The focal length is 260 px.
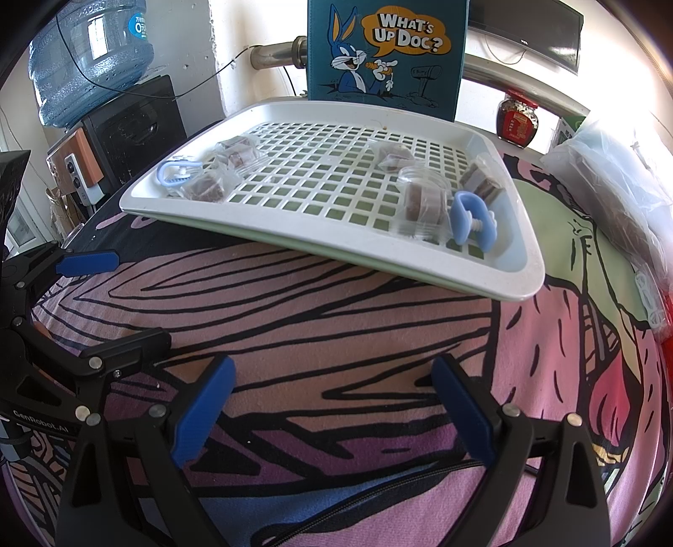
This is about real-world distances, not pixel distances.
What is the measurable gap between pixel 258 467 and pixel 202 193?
0.17 m

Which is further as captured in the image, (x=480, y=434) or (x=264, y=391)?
(x=264, y=391)

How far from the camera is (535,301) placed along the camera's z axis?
13.5cm

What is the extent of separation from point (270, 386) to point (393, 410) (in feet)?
0.19

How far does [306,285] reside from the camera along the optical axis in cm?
14.6

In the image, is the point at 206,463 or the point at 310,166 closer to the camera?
the point at 206,463

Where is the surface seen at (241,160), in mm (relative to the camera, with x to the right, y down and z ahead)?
(-79, -107, 196)

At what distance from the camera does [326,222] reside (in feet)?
0.39

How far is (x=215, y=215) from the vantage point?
0.13 metres

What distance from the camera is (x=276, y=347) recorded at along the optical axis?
124 mm

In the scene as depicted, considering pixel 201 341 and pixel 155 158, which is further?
pixel 155 158

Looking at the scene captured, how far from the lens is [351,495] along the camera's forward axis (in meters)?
0.08

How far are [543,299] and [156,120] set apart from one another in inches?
23.87

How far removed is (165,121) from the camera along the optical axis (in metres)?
0.35

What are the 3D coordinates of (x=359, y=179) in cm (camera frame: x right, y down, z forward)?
(2.0, -8.3, 19.3)

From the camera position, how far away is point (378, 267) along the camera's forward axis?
0.387 ft

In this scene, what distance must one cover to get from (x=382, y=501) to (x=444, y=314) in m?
0.10

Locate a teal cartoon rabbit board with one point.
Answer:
(385, 46)
